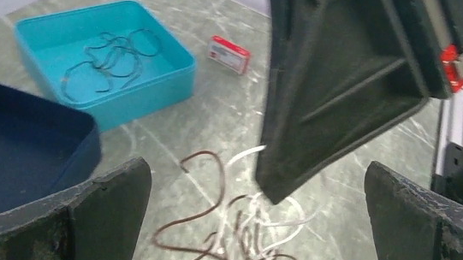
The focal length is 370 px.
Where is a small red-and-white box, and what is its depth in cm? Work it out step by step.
Position in the image: (228, 54)
Edges: (208, 44), (248, 64)
Size in pixels = √((248 - 208)² + (64 - 44)²) = 45 px
True size ≈ 7.5 cm
Distance from the camera = focal length · true size / size in pixels = 370 · 7.5 / 45 = 61.7 cm
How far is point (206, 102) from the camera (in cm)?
55.6
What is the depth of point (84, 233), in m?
0.097
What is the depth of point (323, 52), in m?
0.142
